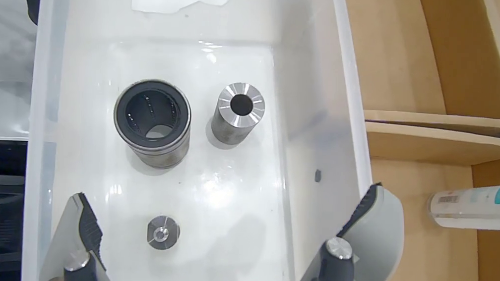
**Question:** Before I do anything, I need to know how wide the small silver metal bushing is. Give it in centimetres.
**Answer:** 2.5 cm

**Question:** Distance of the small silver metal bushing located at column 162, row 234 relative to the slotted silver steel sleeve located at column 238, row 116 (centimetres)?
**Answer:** 10.7 cm

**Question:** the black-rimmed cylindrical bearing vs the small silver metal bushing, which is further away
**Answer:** The black-rimmed cylindrical bearing

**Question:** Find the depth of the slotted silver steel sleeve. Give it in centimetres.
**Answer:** 18.8 cm

